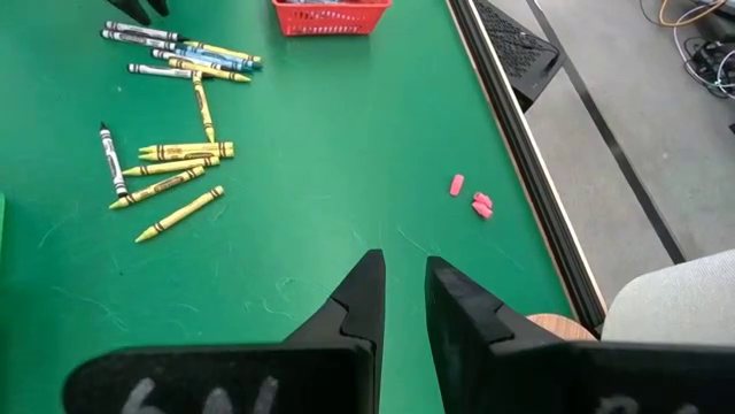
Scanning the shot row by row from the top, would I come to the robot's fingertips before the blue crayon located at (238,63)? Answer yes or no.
no

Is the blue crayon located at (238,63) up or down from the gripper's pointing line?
up

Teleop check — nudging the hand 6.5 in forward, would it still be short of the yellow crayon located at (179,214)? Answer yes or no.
yes

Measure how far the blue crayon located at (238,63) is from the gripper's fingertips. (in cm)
42.9

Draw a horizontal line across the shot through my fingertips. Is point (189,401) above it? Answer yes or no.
no

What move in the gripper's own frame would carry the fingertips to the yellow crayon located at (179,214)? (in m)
left 0.201, then down 0.084, then forward 0.239

